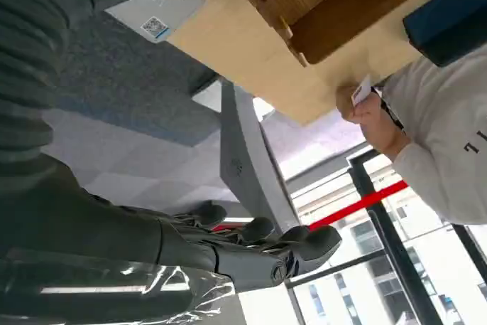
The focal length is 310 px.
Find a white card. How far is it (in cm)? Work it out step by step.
Position in the image: (362, 92)
Edge pixels: (353, 104), (370, 81)
Size in pixels = √((370 - 353)² + (104 - 81)²) = 29 px
Physical size ≈ 6.5 cm
Distance = focal length · physical size / size in pixels = 310 · 6.5 / 29 = 69.5 cm
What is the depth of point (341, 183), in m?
3.768
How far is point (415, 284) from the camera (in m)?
3.014
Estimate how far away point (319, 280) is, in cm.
371.0
